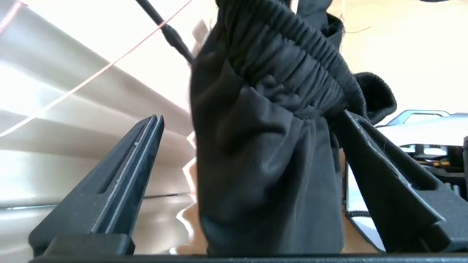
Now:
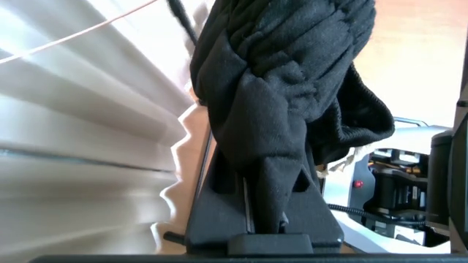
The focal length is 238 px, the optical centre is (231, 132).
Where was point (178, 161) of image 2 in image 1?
[192, 181]
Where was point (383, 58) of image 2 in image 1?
[389, 49]
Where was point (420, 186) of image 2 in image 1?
[456, 182]
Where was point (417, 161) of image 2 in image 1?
[444, 153]
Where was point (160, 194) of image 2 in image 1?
[177, 216]
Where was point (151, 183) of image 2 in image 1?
[167, 208]
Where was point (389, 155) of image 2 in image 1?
[412, 150]
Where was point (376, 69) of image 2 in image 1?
[384, 61]
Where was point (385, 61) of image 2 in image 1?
[392, 51]
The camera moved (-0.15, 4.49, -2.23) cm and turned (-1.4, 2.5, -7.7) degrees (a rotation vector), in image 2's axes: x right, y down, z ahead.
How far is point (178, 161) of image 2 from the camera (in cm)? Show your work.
Match in image 1: (192, 181)
Lens distortion: small
With the camera's turn undone = (192, 181) rotated by (1.4, -2.5, 7.7) degrees = (176, 169)
Parallax in y = 169 − 161 = 8 px, too small to triangulate
Estimated depth ≈ 136.9 cm
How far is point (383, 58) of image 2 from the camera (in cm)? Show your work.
Match in image 1: (389, 49)
Lens distortion: small
With the camera's turn undone = (389, 49) rotated by (1.4, -2.5, 7.7) degrees = (385, 66)
Parallax in y = 66 − 58 = 8 px, too small to triangulate
Estimated depth ≈ 126.0 cm
